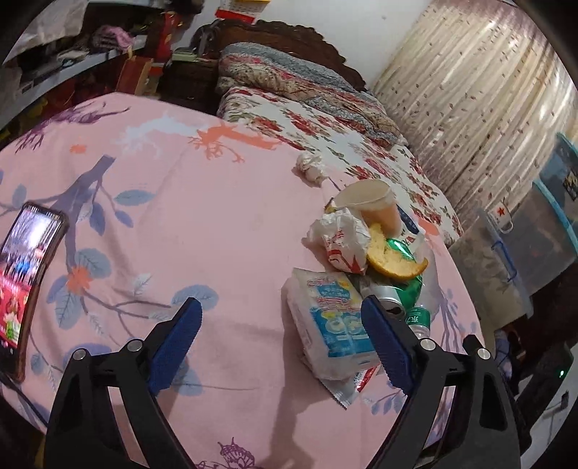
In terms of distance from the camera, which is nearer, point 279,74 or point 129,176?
point 129,176

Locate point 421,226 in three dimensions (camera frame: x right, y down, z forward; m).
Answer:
(0.424, -0.053, 0.590)

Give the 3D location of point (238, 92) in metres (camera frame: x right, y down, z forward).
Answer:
(-0.217, -0.729, 0.883)

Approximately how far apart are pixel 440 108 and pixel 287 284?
1961 mm

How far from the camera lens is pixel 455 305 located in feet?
1.28

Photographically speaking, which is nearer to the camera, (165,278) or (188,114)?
(165,278)

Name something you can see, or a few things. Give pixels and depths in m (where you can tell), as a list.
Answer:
- crumpled white wrapper (341, 240): 0.245 m
- tissue pack (332, 318): 0.153 m
- phone (25, 281)

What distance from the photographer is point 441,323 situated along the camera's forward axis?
1.045 ft

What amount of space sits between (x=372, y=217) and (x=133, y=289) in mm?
260

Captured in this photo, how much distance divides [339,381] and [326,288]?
9.3cm

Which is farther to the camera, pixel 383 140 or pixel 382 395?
pixel 383 140

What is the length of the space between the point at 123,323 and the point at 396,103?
2.40 metres

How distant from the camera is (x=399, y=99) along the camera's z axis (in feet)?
5.23

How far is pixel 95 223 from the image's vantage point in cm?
15.8

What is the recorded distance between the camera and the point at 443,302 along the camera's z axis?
36.7 centimetres

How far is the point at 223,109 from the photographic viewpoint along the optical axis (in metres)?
0.79

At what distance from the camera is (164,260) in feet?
0.58

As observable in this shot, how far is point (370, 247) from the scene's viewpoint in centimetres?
24.8
